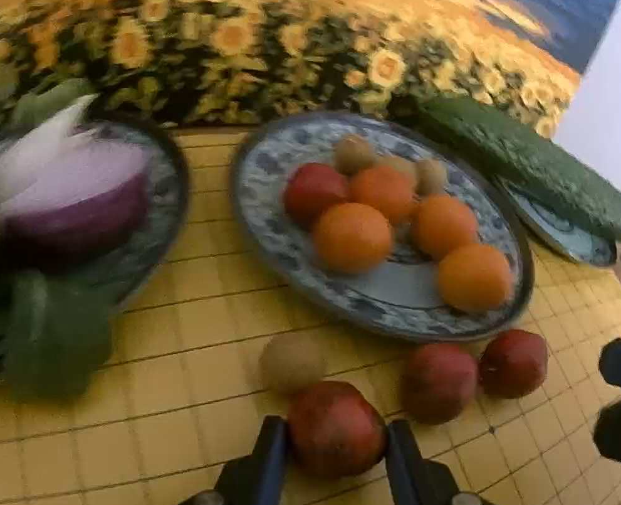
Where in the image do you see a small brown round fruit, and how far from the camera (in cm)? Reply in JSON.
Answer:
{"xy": [294, 364], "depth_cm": 12.4}

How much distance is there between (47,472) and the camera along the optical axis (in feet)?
0.306

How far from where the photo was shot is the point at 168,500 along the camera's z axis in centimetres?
10.0

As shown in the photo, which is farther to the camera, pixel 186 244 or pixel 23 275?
pixel 186 244

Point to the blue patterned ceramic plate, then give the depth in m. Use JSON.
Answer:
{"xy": [380, 304], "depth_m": 0.164}

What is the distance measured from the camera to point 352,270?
0.530 feet

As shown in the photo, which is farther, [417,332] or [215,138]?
[215,138]

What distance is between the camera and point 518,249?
0.680 feet

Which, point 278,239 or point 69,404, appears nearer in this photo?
point 69,404

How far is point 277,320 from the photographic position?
156 mm

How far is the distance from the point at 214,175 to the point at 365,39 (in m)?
0.140

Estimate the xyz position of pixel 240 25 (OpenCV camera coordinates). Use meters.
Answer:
(-0.044, -0.143, 0.206)

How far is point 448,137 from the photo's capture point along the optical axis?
0.814 ft

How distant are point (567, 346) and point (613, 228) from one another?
0.142m

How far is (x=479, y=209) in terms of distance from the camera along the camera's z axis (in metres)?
0.235

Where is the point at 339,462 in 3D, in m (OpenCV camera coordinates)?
(0.008, 0.059, 0.098)

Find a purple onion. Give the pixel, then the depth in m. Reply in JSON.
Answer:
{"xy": [73, 197], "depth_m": 0.107}

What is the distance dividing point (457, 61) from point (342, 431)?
0.925 ft

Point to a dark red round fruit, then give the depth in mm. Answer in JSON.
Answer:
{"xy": [336, 428], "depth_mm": 100}

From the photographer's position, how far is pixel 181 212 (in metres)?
0.159

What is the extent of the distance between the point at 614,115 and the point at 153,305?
1.530ft
